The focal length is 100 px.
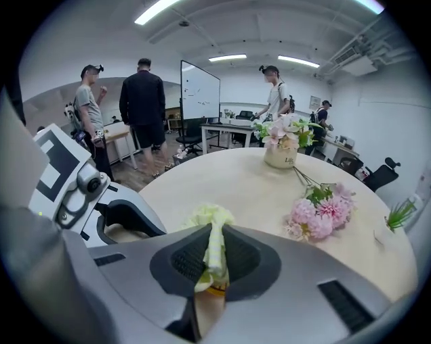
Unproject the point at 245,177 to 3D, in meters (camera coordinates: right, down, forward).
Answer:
(0.090, 0.016, 0.297)

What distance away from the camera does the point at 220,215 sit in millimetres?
114

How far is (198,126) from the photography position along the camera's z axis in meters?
1.935

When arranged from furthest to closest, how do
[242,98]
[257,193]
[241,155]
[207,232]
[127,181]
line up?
[242,98] → [127,181] → [241,155] → [257,193] → [207,232]

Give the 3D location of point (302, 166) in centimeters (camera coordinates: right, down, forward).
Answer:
(38.2, -2.9, 36.7)

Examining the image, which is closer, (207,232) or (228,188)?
(207,232)

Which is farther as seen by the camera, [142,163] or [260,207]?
[142,163]

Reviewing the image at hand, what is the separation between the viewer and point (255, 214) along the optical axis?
0.181 meters

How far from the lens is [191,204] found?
207 millimetres

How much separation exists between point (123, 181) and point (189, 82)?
2.038 metres

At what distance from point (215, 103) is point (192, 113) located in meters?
0.896

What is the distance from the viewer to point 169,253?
0.155 ft

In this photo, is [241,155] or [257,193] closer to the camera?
[257,193]

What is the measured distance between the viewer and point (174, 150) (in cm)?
279.8

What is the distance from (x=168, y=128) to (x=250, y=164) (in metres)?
6.348

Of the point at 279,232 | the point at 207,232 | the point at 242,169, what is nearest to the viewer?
the point at 207,232

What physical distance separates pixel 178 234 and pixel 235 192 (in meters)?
0.184

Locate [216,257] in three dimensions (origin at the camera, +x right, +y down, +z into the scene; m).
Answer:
(0.001, 0.081, 0.079)

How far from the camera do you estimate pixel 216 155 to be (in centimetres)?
44.8

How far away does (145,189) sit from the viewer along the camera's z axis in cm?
24.6

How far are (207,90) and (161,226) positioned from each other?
7.661 feet

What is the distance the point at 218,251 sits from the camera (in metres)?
0.083

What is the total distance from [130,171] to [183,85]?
193.3cm
